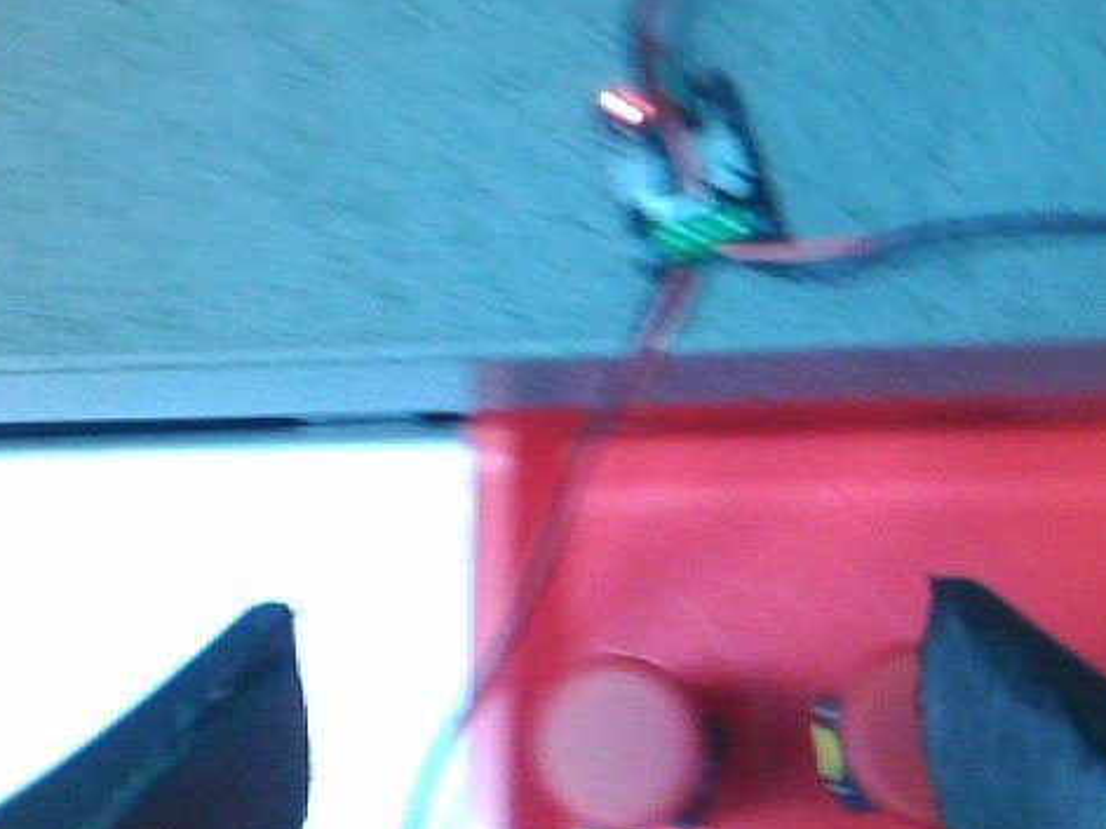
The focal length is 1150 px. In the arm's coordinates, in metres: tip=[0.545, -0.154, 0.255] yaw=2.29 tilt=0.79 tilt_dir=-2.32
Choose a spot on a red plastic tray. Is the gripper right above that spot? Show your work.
Red plastic tray: pixel (757, 548)
Going straight down, the gripper lands at: (706, 792)
Offset right in the image ~ 0.016 m
Offset up in the image ~ 0.071 m
Image right, in the arm's axes = (cos(yaw), sin(yaw)) = (cos(2.29), sin(2.29)) = (-0.659, 0.752)
Image up, in the arm's axes = (-sin(yaw), cos(yaw)) = (-0.752, -0.659)
Move = offset right * image right + offset up * image up = 0.016 * (-0.659, 0.752) + 0.071 * (-0.752, -0.659) = (-0.064, -0.035) m
New position = tip + move = (0.545, -0.154) + (-0.064, -0.035) = (0.481, -0.189) m
Length of the move = sqrt((-0.064)**2 + (-0.035)**2) = 0.073 m
Lined up (within 0.02 m)? 0.073 >= 0.02, so no
